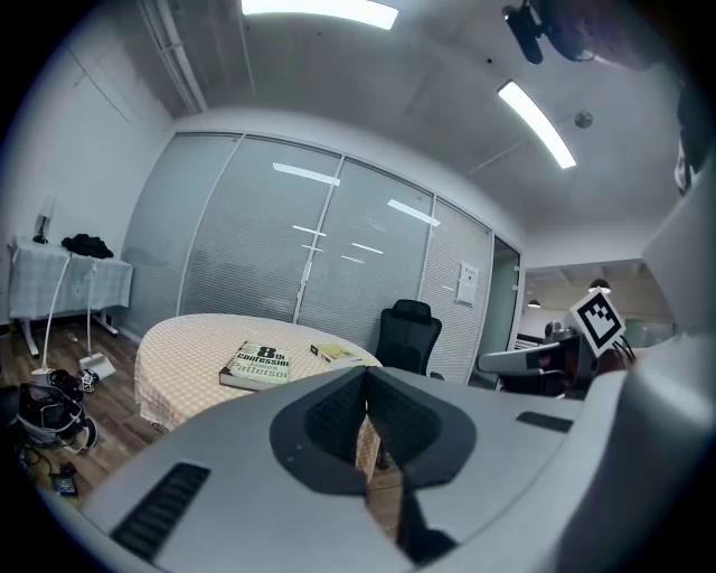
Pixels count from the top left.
[request] how far is the point at column 305, row 340 from the thinner yellow-green book near column 336, row 354 in real life
[reply] Approx. 0.25 m.
[request] How far does the thinner yellow-green book near column 336, row 354 lie from the point of view of this shot?
[reply] Approx. 0.69 m.
[request] Camera distance of the point at column 307, row 232?
[reply] Approx. 1.39 m.
[request] Find the distance between the point at column 305, row 340 and the camera.
[reply] Approx. 0.86 m.
[request] How far does the camera sit from the point at column 227, row 209?
[reply] Approx. 1.20 m.
[request] From where the camera sits, does the point at column 429, row 278 lie nearer than the point at column 272, row 309?
[reply] No.
[request] Estimate the true distance between the point at column 272, row 309 and the point at column 307, row 232.
[reply] Approx. 0.72 m.
[request] What's the camera depth reading for the point at column 492, row 186?
[reply] Approx. 2.06 m.
